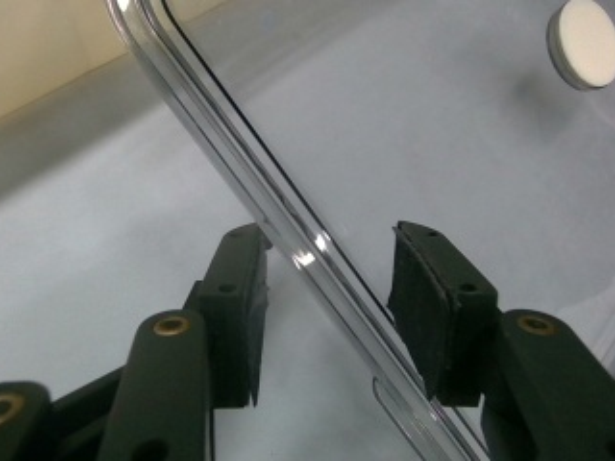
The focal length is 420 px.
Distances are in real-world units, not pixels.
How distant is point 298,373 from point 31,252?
0.287 ft

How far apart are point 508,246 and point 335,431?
0.095 meters

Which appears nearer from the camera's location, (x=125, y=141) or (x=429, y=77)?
(x=125, y=141)

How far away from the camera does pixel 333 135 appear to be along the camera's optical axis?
15.8 cm

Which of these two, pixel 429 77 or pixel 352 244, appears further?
pixel 429 77

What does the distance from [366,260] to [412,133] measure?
0.199ft

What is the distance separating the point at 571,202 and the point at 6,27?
0.675ft

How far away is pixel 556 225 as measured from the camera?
0.171 meters

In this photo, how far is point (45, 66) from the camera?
0.406 ft

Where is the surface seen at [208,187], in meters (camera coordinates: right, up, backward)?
(-0.033, 0.015, -0.139)

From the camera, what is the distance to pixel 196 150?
14.1 centimetres

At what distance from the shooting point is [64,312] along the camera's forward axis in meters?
0.116

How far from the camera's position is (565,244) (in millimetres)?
169

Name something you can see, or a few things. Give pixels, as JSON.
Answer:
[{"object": "knob", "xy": [585, 43]}]

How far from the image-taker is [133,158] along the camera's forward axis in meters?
0.135

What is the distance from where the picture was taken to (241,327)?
0.073 metres

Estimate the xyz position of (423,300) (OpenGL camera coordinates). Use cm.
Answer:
(2.2, -1.3, -8.0)

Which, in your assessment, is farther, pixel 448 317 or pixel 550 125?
pixel 550 125
